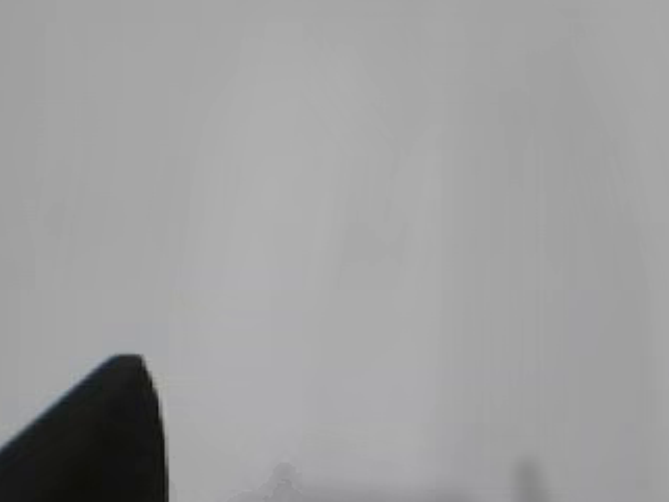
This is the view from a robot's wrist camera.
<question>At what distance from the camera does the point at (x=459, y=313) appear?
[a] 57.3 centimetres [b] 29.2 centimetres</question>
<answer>[b]</answer>
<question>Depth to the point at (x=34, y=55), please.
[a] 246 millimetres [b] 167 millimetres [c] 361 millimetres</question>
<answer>[c]</answer>
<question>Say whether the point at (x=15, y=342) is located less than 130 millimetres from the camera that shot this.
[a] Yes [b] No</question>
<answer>[b]</answer>
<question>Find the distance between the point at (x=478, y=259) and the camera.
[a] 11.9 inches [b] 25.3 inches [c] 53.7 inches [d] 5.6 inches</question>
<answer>[a]</answer>
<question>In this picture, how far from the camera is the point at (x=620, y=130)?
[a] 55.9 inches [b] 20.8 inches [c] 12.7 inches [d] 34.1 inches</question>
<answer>[c]</answer>
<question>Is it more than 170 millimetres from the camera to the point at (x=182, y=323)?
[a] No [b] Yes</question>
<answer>[b]</answer>
